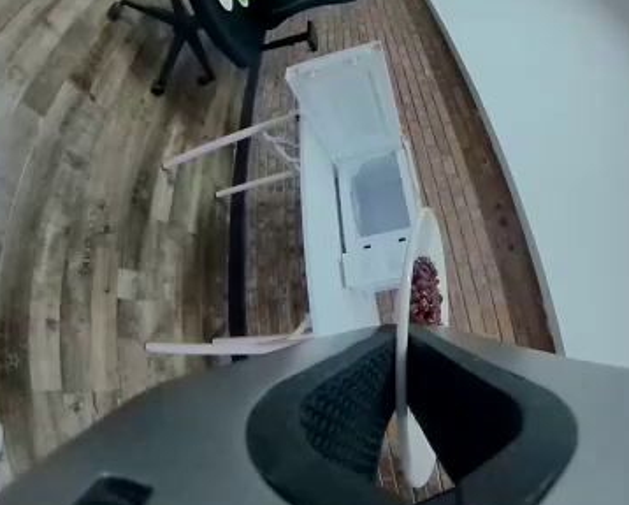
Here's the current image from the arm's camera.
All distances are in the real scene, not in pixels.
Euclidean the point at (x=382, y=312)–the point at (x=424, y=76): 1.32 meters
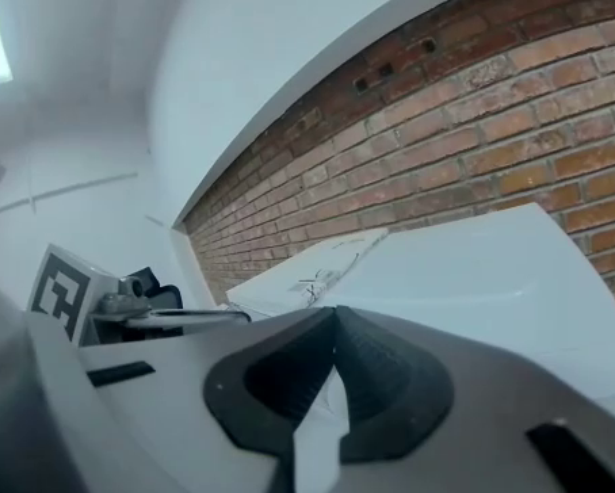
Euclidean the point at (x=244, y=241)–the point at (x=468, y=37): 1.27 meters
